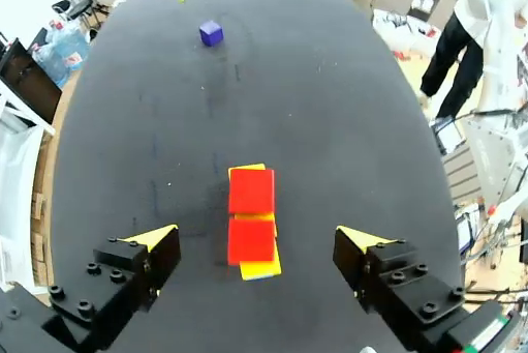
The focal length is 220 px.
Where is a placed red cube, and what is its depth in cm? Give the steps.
Location: (251, 185)
Endpoints: (229, 191), (274, 191)
Span in pixels = 274 - 229 = 45 px
Real span ≈ 3.0 cm
Depth = focal length * real span / span in pixels = 220 * 3.0 / 45 = 14.7 cm
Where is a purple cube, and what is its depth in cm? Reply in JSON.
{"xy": [210, 30], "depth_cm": 33.3}
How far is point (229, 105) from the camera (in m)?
0.311
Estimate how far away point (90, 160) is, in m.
0.271
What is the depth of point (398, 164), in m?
0.283
